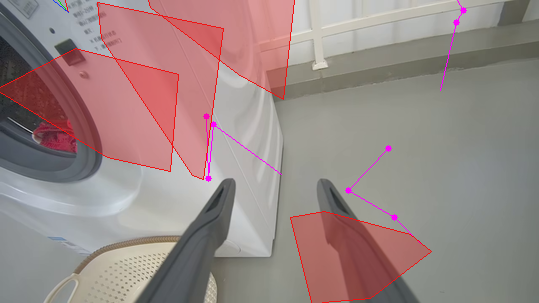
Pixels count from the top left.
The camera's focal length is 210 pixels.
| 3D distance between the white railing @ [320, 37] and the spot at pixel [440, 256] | 0.89 m. |
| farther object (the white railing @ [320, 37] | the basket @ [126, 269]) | The white railing. |
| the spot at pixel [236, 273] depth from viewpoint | 0.45 m. |
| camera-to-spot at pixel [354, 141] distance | 0.66 m. |
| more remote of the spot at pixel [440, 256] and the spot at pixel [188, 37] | The spot at pixel [440, 256]. |
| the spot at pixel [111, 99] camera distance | 0.22 m. |
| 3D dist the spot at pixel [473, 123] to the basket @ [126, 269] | 0.97 m. |
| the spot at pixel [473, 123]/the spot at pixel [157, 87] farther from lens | The spot at pixel [473, 123]. |
